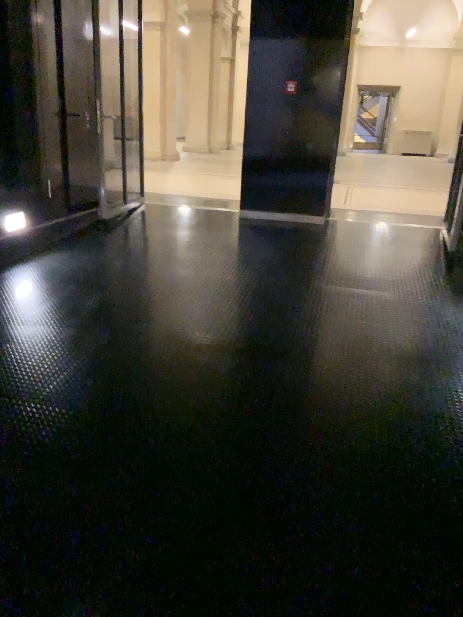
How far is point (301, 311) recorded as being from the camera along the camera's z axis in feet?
12.0

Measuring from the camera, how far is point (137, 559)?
1.71 m

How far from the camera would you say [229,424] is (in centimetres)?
242

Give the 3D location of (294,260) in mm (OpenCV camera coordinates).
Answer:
(583, -380, 4703)

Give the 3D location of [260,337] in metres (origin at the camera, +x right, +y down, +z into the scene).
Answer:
(0.19, 0.23, 3.26)

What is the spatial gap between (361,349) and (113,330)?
1557mm

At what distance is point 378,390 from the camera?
273 centimetres

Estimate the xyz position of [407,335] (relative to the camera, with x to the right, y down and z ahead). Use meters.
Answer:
(1.17, 0.22, 3.39)

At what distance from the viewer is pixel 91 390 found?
2.62 meters

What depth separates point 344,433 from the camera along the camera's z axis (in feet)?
7.77

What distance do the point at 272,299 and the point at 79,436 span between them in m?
1.94

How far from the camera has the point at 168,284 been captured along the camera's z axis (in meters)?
4.06

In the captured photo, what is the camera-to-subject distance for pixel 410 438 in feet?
7.71

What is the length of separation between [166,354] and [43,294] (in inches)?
53.6

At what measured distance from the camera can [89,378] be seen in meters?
2.73
